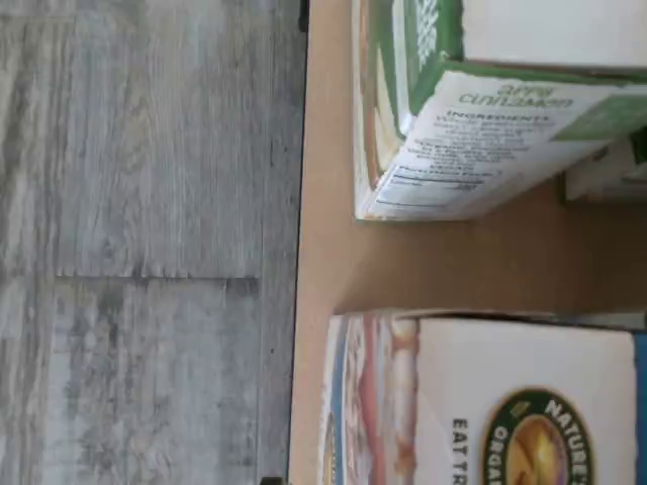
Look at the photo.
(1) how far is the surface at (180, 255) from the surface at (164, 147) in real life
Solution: 7.4 centimetres
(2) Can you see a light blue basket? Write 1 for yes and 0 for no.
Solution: 0
